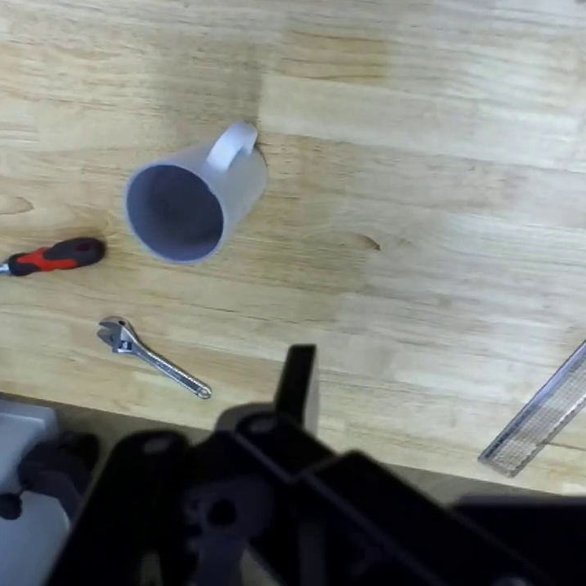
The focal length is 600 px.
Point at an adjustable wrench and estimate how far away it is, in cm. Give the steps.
Pixel: (155, 359)
Opposite edges: (101, 320), (188, 391)
Size in pixels = √((188 - 101)² + (391 - 320)²) = 112 px
Physical size ≈ 12.7 cm
Depth = focal length × physical size / size in pixels = 600 × 12.7 / 112 = 68.0 cm
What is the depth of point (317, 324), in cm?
63.7
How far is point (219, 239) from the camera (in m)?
0.485
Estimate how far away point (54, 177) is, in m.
0.608
